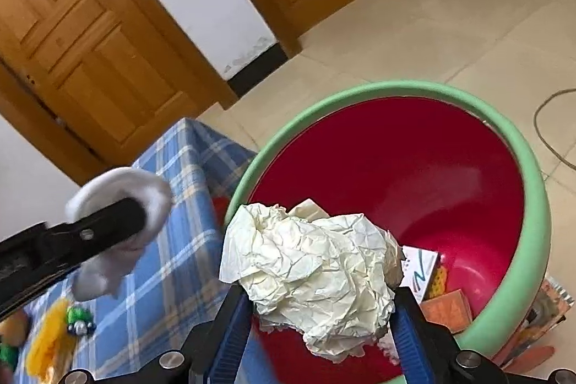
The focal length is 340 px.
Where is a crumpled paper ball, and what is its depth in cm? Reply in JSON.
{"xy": [319, 270], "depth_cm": 10.4}
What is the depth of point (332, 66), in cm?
147.4
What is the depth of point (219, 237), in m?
0.24
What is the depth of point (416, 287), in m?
0.38
